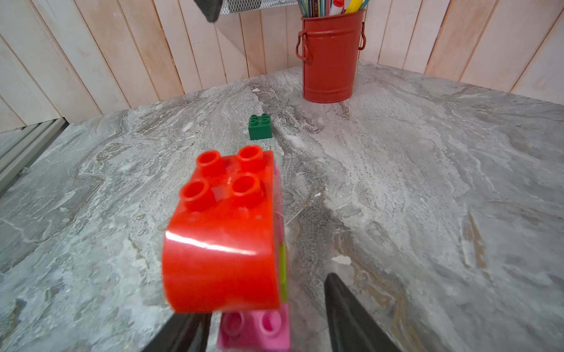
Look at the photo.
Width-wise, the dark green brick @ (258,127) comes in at 1.3 inches.
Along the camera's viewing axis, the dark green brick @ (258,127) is 10.9 inches out.
